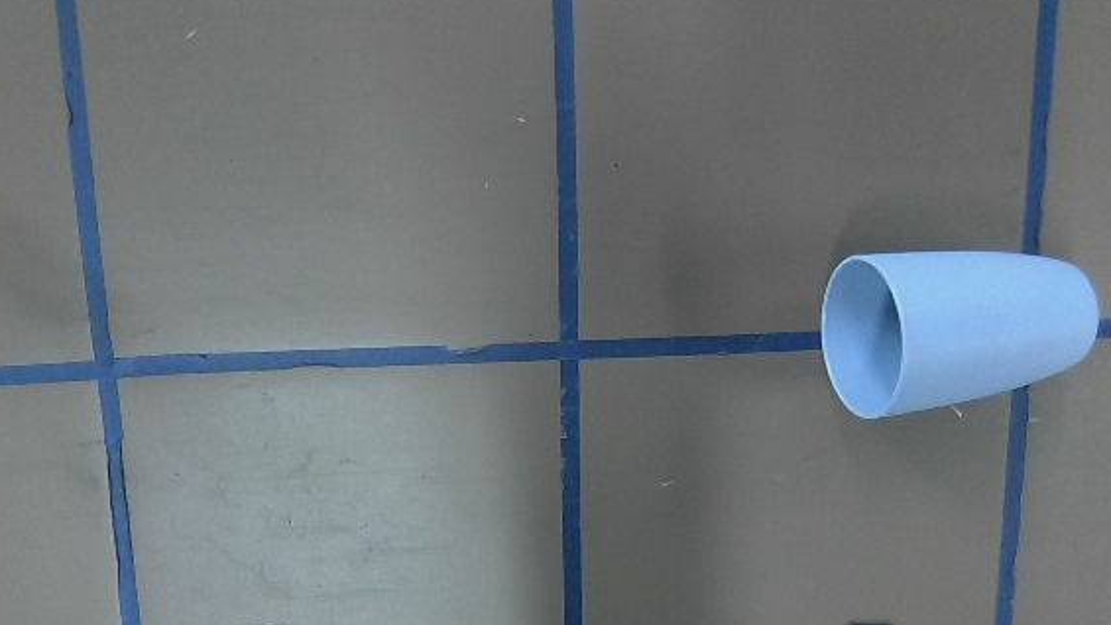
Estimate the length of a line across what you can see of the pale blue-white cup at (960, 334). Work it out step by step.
True span ≈ 6.9 cm
Opposite edges: (957, 252), (963, 399)
Span in pixels = √((963 - 957)² + (399 - 252)²) = 147 px
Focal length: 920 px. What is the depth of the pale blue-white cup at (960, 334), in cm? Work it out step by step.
Depth = focal length · true span / span in pixels = 920 · 6.9 / 147 = 43.2 cm
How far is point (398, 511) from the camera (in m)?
0.490
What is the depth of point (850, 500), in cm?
49.6
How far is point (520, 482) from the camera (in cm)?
48.9
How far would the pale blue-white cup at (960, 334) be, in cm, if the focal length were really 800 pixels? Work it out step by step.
Depth = focal length · true span / span in pixels = 800 · 6.9 / 147 = 37.6 cm
